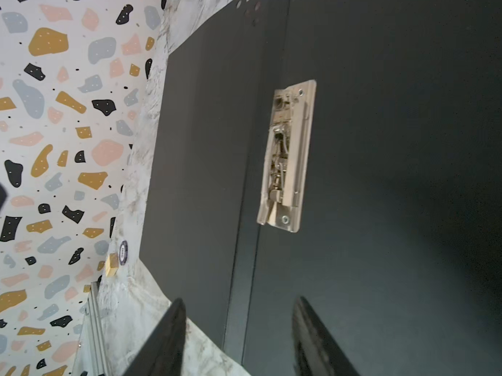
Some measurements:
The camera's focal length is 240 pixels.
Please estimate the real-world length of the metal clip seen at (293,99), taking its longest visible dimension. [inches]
3.8 inches.
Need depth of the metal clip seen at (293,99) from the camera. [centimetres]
17.7 centimetres.
